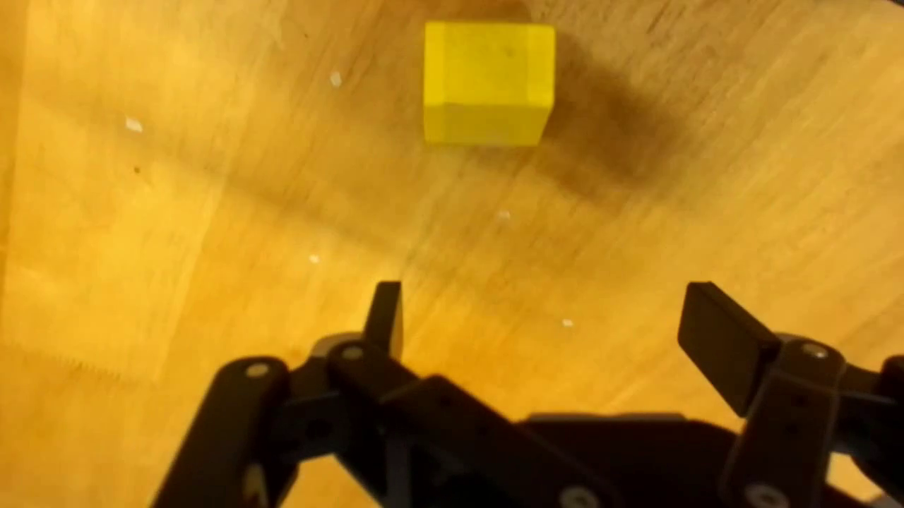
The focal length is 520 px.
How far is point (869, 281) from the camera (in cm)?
24.9
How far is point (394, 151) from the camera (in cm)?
20.8
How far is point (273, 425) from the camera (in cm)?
9.7
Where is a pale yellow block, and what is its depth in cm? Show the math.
Pixel: (488, 58)
Endpoints: (424, 82), (554, 85)
Size in the image = √((554 - 424)² + (85 - 82)²) = 130 px
Physical size ≈ 4.0 cm
Distance = focal length × physical size / size in the image = 520 × 4.0 / 130 = 16.0 cm
